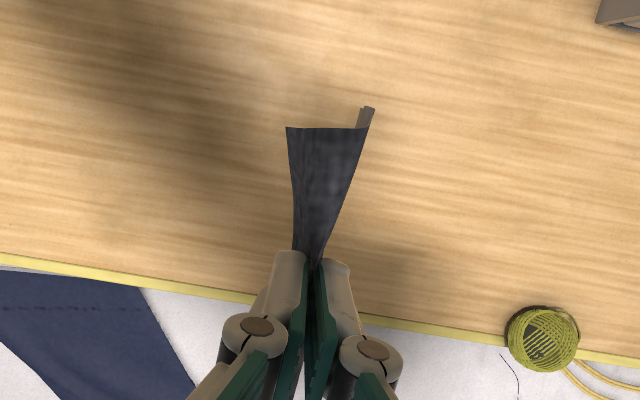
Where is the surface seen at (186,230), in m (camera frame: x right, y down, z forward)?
(-0.094, 0.021, 0.327)

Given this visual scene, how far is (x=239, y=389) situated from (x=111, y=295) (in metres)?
0.30

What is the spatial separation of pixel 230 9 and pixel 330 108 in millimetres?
87

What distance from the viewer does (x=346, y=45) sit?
0.979 feet

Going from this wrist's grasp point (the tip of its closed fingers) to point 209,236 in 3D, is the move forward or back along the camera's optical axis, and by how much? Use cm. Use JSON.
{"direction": "forward", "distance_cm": 16.0}

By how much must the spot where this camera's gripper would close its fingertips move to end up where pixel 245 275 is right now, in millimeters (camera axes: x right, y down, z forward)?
(-49, 18, 168)

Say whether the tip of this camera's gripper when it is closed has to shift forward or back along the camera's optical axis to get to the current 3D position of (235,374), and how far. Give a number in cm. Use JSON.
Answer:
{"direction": "back", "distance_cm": 6.7}

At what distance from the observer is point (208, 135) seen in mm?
311

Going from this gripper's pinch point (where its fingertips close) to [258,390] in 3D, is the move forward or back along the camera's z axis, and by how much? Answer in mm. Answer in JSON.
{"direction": "back", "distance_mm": 59}

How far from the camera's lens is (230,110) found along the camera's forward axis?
30.7 cm

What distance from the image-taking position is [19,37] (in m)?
0.29

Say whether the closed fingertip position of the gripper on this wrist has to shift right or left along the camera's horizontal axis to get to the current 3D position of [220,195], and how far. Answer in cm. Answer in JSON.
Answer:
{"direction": "left", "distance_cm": 6.3}

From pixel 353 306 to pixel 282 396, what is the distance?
3.5cm

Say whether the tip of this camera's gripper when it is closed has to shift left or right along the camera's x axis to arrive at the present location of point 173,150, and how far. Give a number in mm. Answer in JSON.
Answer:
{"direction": "left", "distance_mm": 93}

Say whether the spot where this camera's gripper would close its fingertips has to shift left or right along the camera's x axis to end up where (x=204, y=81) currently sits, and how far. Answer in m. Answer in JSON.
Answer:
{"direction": "left", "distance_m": 0.070}

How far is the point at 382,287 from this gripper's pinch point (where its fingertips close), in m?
0.18

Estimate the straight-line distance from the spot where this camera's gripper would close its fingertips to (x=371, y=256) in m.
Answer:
0.17

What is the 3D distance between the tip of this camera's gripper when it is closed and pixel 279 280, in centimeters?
2.1

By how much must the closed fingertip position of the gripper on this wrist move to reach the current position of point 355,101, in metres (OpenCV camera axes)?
(0.028, -0.102, 0.139)

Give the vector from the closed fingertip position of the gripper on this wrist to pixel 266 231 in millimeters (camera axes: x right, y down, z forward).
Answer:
(-33, -14, 160)
